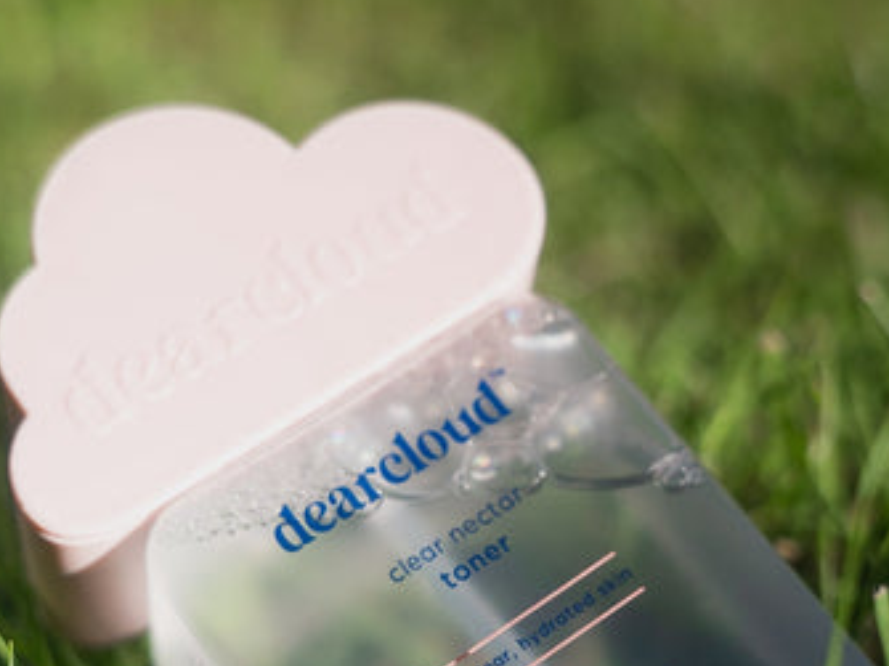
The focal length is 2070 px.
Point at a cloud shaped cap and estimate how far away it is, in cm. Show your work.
Pixel: (229, 306)
Edges: (11, 481), (473, 120)
Size in the image = √((473 - 11)² + (481 - 120)²) = 586 px
True size ≈ 8.5 cm
Distance = focal length · true size / size in the image = 2070 · 8.5 / 586 = 30.0 cm
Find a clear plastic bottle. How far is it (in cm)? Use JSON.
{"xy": [420, 558], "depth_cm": 29.1}
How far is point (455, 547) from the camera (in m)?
0.29
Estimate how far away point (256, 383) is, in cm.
29.6
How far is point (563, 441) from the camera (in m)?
0.30
